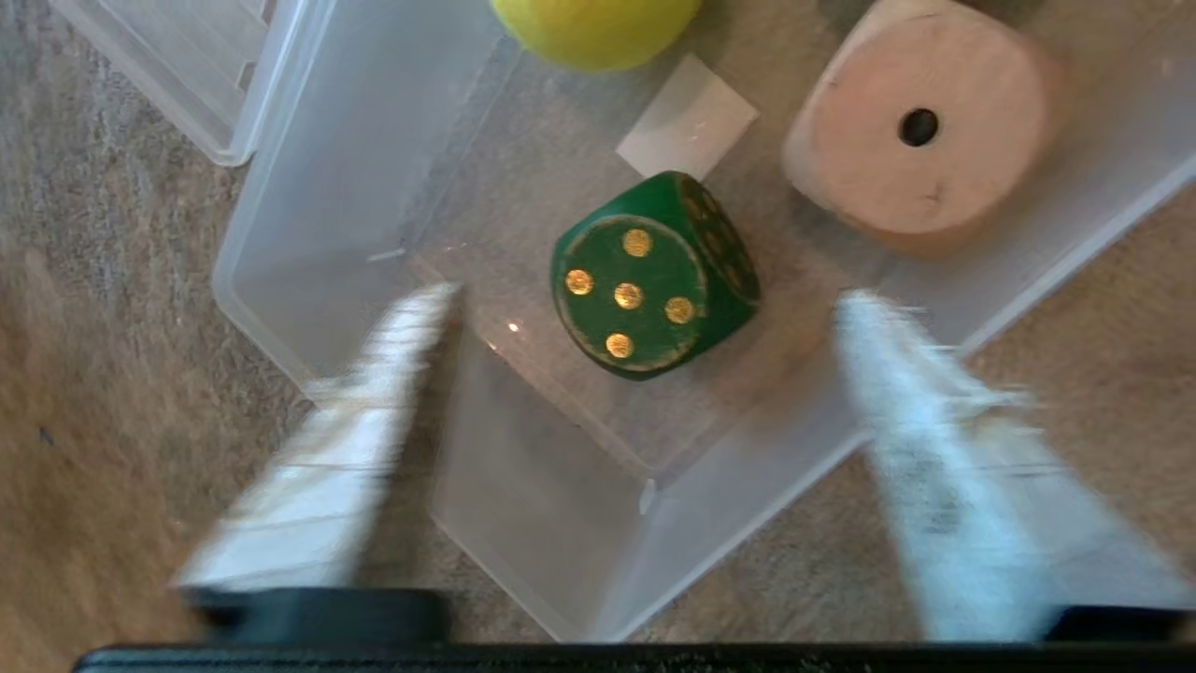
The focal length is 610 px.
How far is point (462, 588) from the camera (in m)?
0.32
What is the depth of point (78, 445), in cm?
45.5
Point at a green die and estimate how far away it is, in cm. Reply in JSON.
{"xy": [649, 285], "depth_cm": 17.9}
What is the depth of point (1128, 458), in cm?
19.0
